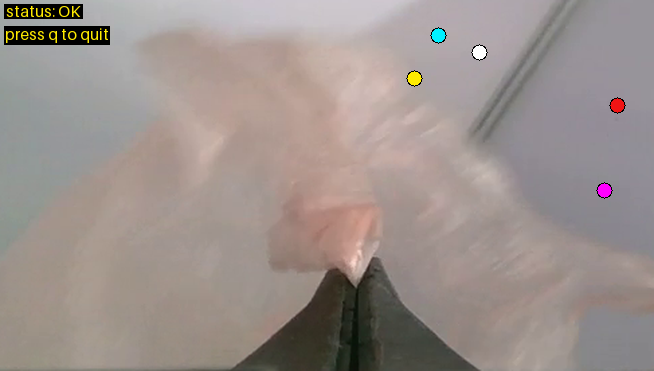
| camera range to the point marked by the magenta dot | 88.6 cm |
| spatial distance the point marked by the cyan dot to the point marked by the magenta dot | 36.1 cm |
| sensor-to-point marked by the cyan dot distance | 83.7 cm |
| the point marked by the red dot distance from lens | 88.0 cm |
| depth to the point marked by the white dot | 91.5 cm |
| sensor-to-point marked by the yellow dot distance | 87.8 cm |
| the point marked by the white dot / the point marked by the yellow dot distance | 12.6 cm |
